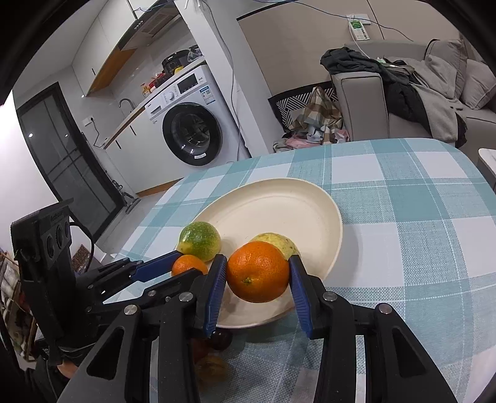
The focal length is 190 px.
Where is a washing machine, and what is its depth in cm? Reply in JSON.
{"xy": [188, 107], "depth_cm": 98.3}
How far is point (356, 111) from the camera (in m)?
0.62
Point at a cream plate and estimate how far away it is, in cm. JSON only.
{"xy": [290, 207], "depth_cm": 23.2}
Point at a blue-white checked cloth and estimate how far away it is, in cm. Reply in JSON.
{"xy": [417, 207], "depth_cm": 15.7}
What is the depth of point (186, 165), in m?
1.48
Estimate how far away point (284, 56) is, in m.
1.05
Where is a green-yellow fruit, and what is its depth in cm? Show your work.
Location: (198, 238)
Endpoints: (180, 232), (220, 247)
Size in pixels = √((220 - 180)² + (247 - 232)²) = 43 px
Physical size ≈ 4.8 cm
Depth = focal length × physical size / size in pixels = 190 × 4.8 / 43 = 21.2 cm
